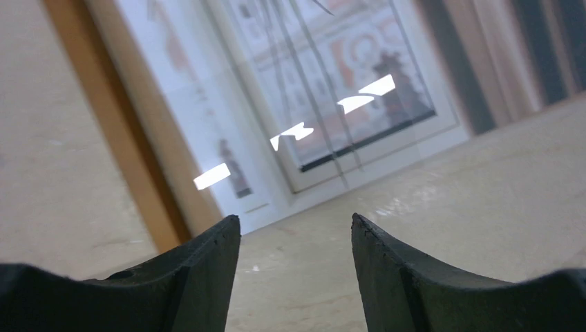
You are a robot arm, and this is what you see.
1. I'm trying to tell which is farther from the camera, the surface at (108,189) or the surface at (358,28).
The surface at (108,189)
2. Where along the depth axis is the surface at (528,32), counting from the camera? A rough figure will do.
0.19 meters
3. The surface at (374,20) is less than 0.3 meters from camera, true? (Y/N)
Y
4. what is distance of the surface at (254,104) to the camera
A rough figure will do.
0.21 meters
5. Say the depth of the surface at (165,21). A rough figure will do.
0.21 meters
